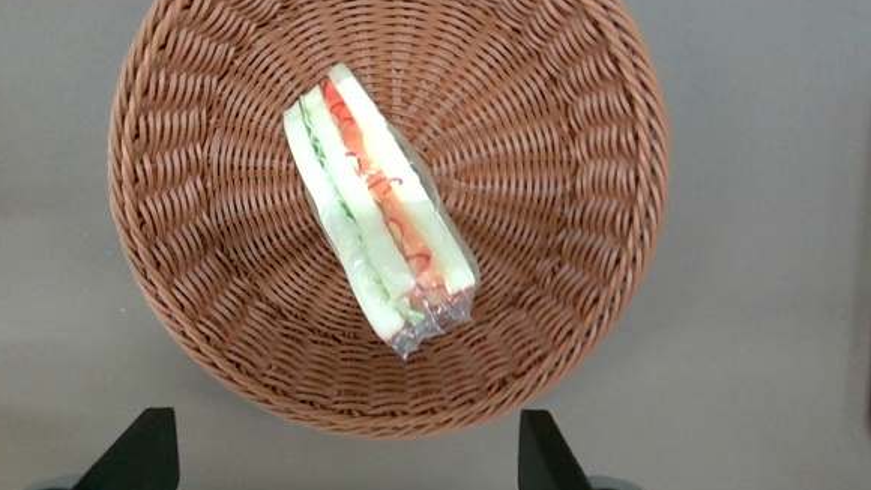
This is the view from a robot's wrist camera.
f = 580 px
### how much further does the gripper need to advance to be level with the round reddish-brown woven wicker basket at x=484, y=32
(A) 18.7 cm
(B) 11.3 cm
(A)

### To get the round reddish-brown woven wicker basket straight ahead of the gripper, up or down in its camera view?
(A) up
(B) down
(A)

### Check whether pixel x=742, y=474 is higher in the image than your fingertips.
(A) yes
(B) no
(B)

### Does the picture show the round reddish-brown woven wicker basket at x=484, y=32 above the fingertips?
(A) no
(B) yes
(B)

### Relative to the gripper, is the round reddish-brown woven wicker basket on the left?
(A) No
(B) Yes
(A)

